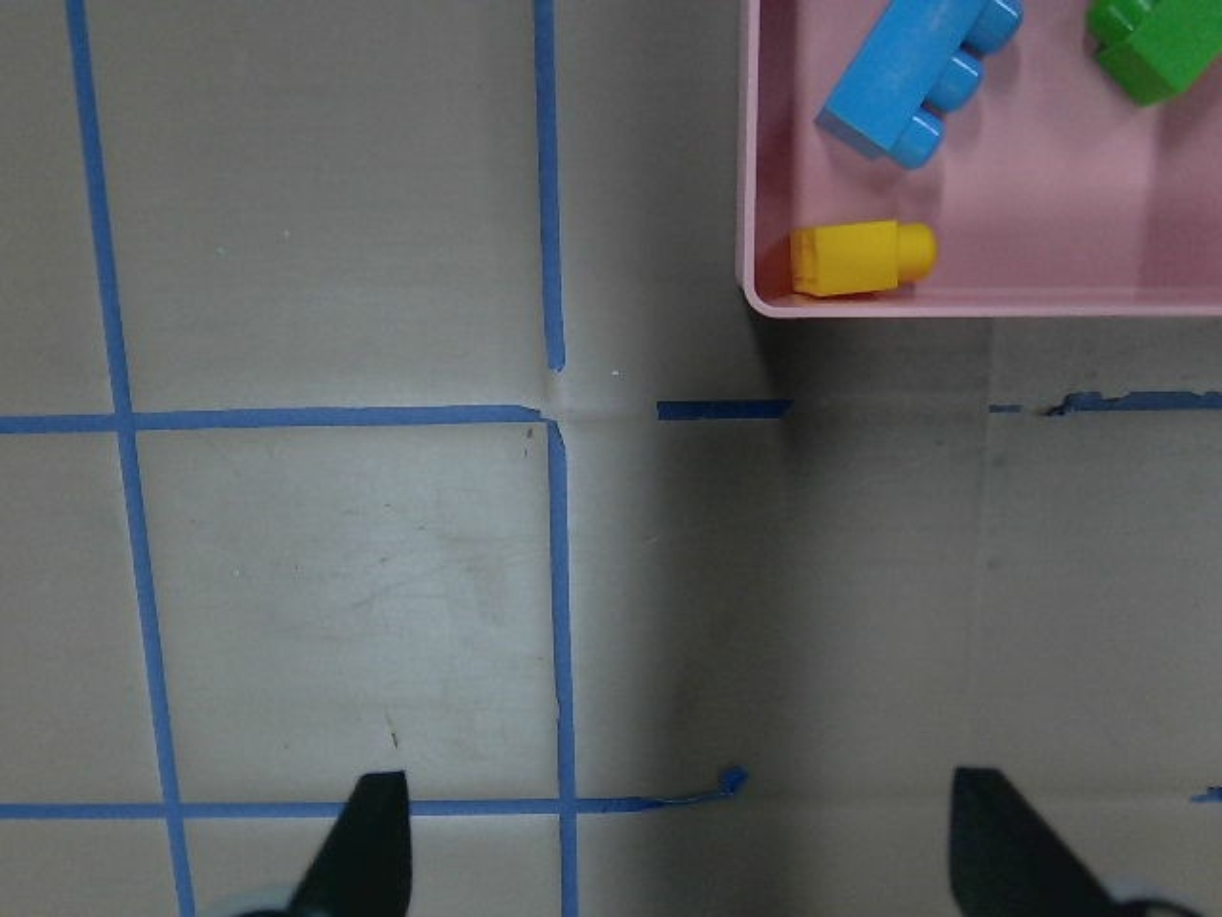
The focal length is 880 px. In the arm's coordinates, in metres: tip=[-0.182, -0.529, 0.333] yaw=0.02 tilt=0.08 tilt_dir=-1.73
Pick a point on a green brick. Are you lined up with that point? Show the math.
Green brick: pixel (1159, 42)
Where the gripper would land: (646, 453)
Gap right in the image ≈ 0.244 m
Gap up in the image ≈ 0.202 m
Image right, in the arm's axes = (cos(yaw), sin(yaw)) = (cos(0.02), sin(0.02)) = (1.000, 0.020)
Image up, in the arm's axes = (-sin(yaw), cos(yaw)) = (-0.020, 1.000)
Move = gap right × image right + gap up × image up = 0.244 × (1.000, 0.020) + 0.202 × (-0.020, 1.000) = (0.240, 0.207) m
Target = tip + move = (-0.182, -0.529) + (0.240, 0.207) = (0.058, -0.322) m
Distance to move = √(0.240² + 0.207²) = 0.317 m
Lined up (within 0.02 m)? 0.317 ≥ 0.02, so no
